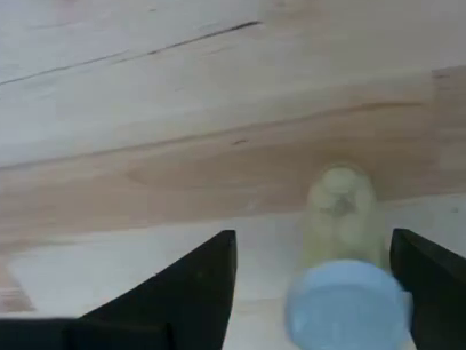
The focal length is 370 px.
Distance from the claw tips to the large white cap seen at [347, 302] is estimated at 2.6 centimeters.
